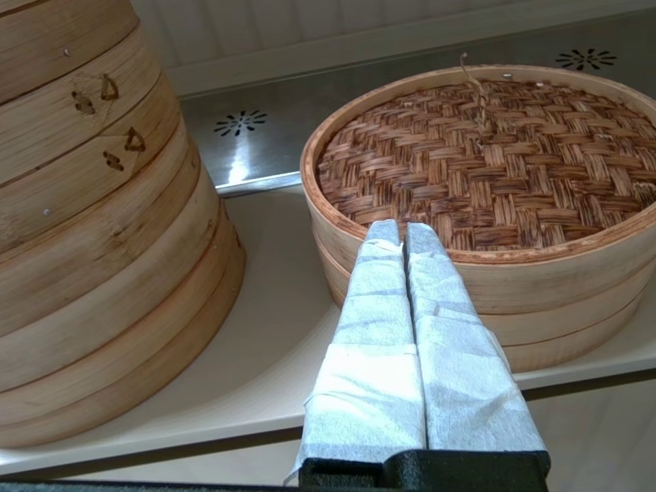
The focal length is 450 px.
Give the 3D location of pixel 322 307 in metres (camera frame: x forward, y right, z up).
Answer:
(0.380, -0.004, -0.052)

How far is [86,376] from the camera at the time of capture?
0.307m

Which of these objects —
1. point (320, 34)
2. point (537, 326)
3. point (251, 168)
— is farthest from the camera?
point (320, 34)

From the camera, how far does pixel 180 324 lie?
1.119 feet

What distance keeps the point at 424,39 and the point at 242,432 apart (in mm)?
715

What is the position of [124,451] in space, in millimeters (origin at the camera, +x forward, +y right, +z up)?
(328, -146, -149)

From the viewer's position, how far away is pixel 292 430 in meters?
0.323

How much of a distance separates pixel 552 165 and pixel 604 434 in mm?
236

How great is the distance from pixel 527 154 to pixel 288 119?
431 mm

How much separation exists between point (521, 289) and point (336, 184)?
5.88 inches

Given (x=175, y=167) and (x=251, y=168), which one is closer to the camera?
(x=175, y=167)

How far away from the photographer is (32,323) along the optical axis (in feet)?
0.879

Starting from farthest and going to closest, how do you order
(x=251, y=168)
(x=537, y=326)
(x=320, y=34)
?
(x=320, y=34), (x=251, y=168), (x=537, y=326)

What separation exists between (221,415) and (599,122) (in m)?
0.350

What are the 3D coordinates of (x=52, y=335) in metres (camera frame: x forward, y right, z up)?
(0.279, -0.166, -0.054)

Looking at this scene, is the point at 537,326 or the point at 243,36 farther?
the point at 243,36

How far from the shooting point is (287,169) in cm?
56.2

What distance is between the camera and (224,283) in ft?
1.272

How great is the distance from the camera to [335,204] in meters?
0.313

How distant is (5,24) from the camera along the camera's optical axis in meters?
0.219

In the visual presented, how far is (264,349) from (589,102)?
1.069 ft

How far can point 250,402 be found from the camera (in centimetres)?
32.8

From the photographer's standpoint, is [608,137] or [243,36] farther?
[243,36]
